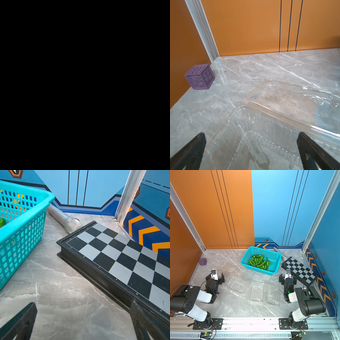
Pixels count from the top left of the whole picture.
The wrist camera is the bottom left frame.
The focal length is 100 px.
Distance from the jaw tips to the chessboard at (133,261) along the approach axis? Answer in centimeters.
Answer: 11.5
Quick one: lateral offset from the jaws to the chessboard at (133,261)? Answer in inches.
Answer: right by 4.2
